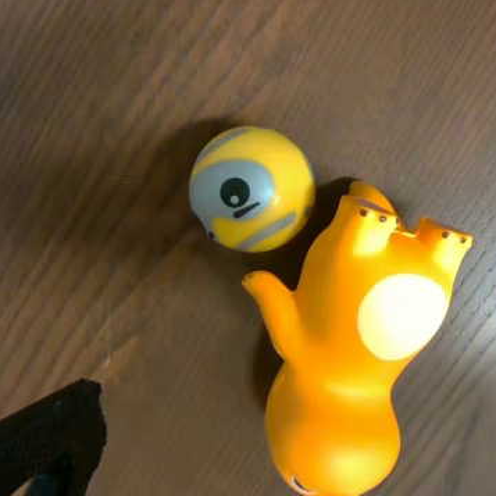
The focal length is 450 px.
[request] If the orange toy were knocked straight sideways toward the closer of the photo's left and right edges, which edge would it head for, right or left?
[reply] Right.
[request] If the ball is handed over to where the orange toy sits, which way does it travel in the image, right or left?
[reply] Right.
